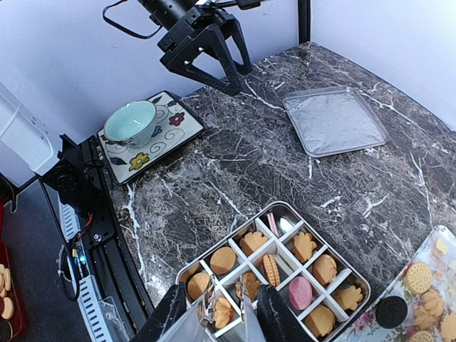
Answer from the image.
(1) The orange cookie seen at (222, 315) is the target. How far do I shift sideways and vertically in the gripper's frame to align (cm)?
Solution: right 0.1; down 17.9
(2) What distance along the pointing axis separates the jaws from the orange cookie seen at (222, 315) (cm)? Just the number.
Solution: 9.7
